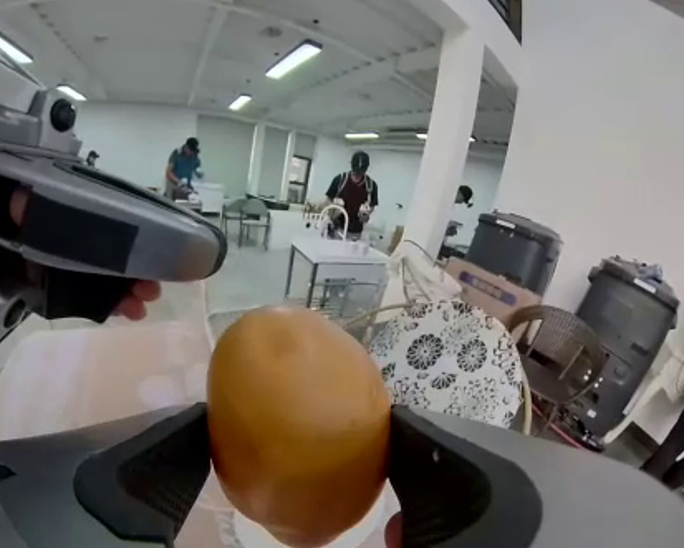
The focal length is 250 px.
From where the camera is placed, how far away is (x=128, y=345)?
33.2 centimetres

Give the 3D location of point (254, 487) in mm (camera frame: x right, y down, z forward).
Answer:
(-26, 71, 63)

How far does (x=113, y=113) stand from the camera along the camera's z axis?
346.0cm

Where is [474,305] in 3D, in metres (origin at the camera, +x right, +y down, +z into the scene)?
(0.794, 0.179, 1.447)

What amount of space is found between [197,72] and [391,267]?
390.0cm

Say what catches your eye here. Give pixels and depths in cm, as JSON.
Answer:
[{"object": "food", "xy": [297, 426], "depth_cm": 6.5}]

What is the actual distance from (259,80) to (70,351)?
4.621 meters

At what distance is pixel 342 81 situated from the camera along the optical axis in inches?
123.20

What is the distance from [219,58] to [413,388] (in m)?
4.207

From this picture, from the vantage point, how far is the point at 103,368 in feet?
0.881

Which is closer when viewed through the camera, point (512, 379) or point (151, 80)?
point (512, 379)

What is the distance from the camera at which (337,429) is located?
0.068 meters

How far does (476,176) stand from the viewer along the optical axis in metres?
4.586

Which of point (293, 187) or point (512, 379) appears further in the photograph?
point (293, 187)

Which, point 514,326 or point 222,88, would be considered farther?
point 222,88

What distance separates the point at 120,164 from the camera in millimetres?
3893

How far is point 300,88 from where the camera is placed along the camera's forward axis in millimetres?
3713

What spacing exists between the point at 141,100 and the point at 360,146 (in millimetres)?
5125
